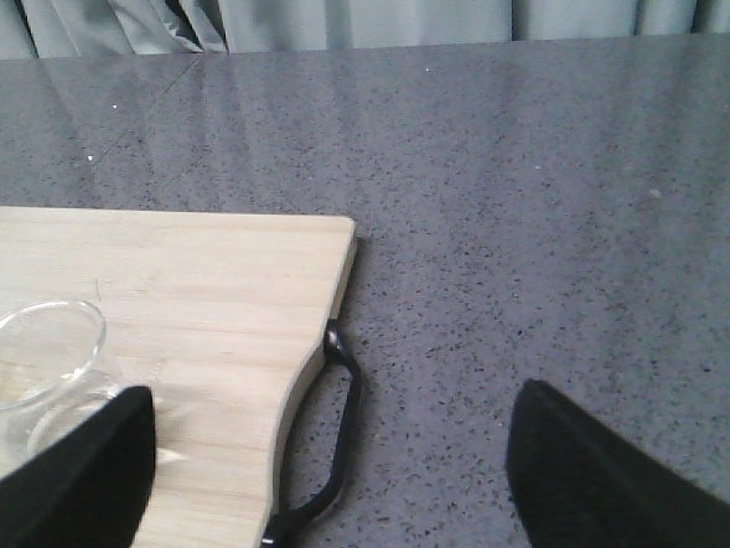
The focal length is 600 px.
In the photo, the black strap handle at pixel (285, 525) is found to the left of the gripper.
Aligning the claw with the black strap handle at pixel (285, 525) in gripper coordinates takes 1.9 centimeters to the left and 8.6 centimeters down.
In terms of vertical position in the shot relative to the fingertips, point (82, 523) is further down.
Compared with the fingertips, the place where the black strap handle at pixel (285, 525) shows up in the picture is lower.
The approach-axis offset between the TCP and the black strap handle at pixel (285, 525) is 6.4 centimeters.
